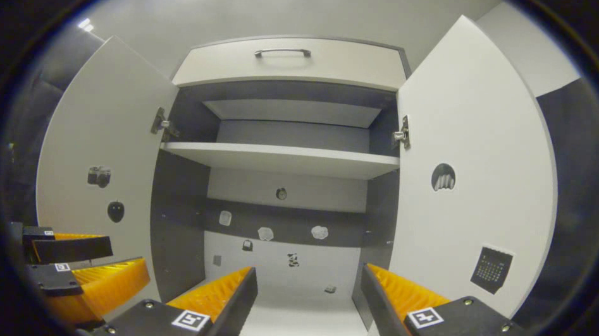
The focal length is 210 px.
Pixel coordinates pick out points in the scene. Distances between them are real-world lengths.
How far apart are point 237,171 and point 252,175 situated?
0.045 meters

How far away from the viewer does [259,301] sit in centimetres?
37.0

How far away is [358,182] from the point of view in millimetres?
480

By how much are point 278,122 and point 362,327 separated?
0.590m

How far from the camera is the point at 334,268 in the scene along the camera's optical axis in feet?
1.422

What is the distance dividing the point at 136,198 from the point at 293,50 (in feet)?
1.455

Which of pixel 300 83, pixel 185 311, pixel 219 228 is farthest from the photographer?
pixel 219 228

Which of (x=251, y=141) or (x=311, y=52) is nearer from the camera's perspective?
(x=311, y=52)

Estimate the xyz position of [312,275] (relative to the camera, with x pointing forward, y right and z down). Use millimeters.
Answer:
(430, 30, 296)

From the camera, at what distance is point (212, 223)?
48.1cm

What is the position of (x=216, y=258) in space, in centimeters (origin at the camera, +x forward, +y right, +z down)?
(45.7, -22.7, 26.6)

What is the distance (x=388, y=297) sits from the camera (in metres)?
0.080

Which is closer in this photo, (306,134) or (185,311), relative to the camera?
(185,311)

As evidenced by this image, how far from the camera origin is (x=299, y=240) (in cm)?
45.3

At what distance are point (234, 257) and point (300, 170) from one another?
11.96 inches

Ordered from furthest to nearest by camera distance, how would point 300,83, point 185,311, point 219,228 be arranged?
point 219,228
point 300,83
point 185,311

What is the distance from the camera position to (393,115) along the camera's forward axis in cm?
34.8

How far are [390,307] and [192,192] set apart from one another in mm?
487

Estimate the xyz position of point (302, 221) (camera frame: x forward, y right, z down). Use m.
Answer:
(0.465, 0.007, 0.144)

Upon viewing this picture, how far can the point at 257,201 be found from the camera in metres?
0.485

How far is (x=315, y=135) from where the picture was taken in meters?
0.520

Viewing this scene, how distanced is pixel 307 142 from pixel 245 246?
1.113ft
